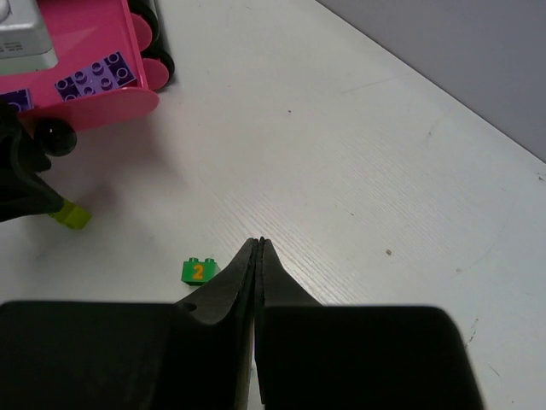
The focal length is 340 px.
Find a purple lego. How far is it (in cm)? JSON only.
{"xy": [107, 74], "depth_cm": 28.1}
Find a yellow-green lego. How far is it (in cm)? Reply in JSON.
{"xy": [72, 217], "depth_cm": 35.0}
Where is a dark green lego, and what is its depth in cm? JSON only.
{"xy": [198, 272], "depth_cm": 31.9}
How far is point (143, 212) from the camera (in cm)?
37.5
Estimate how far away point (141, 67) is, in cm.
27.7
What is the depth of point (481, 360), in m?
0.315
